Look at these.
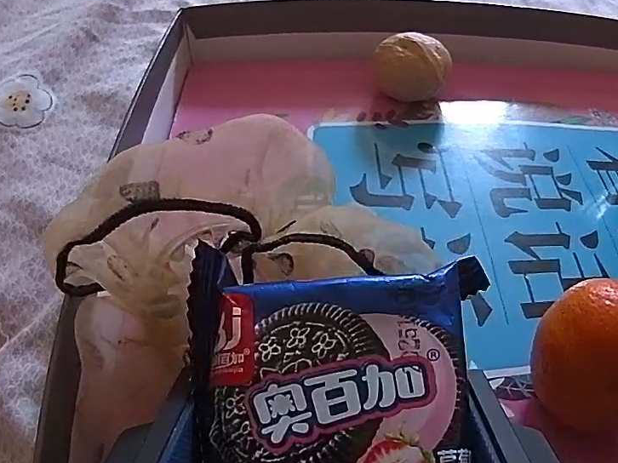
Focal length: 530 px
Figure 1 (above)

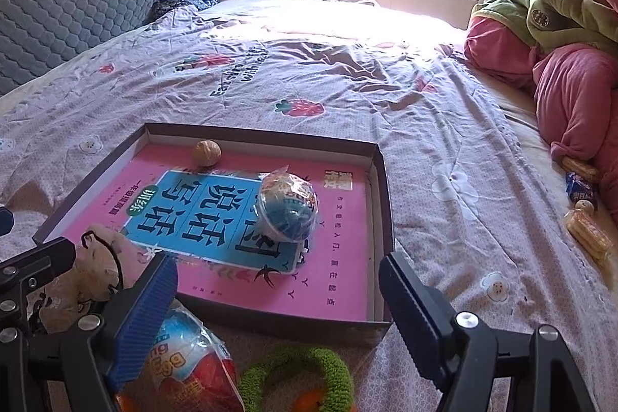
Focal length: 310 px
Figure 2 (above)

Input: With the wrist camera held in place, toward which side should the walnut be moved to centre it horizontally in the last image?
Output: right
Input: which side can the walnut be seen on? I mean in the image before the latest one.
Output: right
